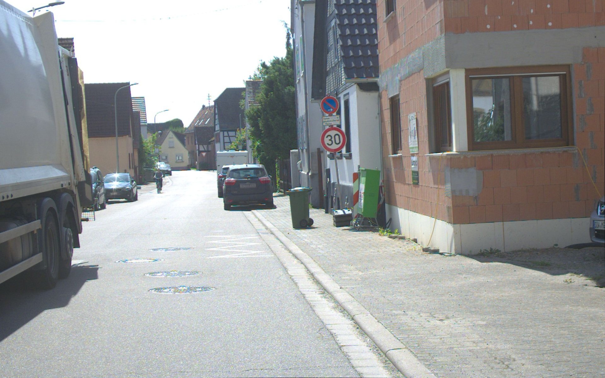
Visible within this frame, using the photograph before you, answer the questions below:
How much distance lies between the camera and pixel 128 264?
17064 mm

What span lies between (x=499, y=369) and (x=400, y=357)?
86 cm

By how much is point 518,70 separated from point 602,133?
60.2 inches

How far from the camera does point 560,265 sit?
14090mm

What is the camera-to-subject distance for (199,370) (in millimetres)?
8257

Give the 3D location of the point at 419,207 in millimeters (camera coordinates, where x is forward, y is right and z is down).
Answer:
(19802, 2179, 401)

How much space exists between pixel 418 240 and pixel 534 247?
15.0ft

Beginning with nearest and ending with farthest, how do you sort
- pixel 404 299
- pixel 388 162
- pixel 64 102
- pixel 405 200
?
pixel 404 299 < pixel 64 102 < pixel 405 200 < pixel 388 162

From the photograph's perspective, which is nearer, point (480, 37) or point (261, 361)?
point (261, 361)

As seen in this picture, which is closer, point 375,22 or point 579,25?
point 579,25

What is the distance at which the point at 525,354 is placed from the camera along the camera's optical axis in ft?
27.4

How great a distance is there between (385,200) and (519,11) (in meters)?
7.68

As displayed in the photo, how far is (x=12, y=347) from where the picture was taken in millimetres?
9415

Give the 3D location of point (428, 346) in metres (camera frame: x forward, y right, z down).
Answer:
(8.94, 1.06, 1.32)

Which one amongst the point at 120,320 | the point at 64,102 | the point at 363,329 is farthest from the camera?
the point at 64,102

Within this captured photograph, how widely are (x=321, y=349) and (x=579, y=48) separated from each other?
8.42 meters

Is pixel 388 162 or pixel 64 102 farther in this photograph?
pixel 388 162

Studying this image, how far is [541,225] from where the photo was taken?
15843mm

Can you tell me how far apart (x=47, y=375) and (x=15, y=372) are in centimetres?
26

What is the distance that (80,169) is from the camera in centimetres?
1567

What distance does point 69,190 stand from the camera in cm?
1451

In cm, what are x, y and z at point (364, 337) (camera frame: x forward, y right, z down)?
(978, 58, 137)

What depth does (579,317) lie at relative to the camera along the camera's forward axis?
32.1ft
